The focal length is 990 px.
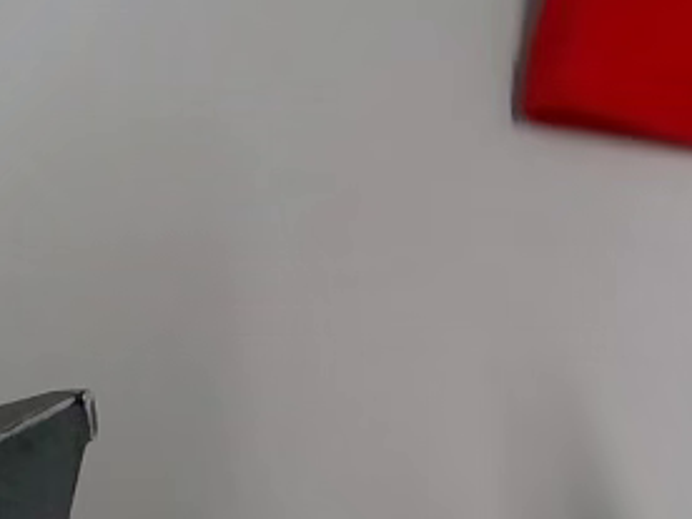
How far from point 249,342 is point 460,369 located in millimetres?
32

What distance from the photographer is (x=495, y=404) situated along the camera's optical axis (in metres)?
0.144

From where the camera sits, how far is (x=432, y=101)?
0.188m

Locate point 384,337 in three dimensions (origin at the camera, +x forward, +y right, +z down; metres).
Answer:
(0.151, 0.006, 0.012)

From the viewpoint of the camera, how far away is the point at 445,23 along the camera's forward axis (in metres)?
0.202

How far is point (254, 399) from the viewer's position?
142mm

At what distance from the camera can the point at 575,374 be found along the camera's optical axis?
5.84 inches

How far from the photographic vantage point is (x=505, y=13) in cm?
20.6

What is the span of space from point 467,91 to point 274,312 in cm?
6.5

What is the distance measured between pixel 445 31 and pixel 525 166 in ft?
0.127

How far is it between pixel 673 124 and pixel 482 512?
9.2cm

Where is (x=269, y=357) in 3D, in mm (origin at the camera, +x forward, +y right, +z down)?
(147, -11, 15)

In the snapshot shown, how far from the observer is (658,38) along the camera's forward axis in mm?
200

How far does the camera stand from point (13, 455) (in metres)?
0.083

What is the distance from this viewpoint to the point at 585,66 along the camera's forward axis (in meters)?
0.192

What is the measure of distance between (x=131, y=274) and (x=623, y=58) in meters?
0.106

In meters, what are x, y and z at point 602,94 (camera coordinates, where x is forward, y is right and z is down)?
(0.188, 0.049, -0.032)
